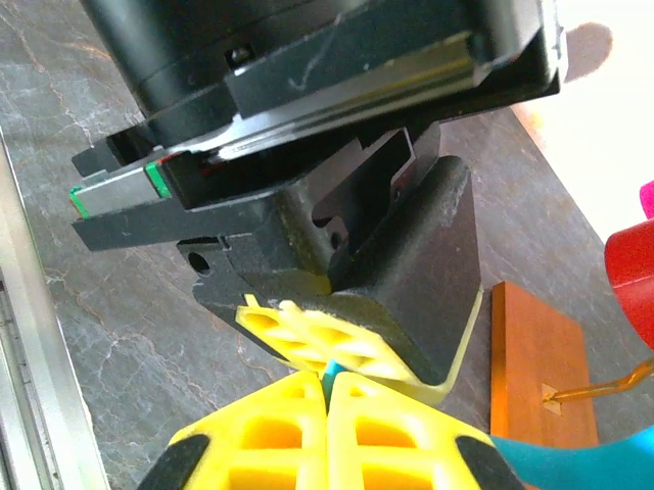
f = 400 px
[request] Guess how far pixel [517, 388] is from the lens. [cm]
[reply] 36.1 cm
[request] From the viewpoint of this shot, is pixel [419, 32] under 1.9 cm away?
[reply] no
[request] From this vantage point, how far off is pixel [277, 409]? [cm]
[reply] 7.2 cm
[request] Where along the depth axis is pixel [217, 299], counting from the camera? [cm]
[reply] 8.8 cm
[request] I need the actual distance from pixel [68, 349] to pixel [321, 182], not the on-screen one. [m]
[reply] 0.236 m
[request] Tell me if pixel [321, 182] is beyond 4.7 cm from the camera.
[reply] yes
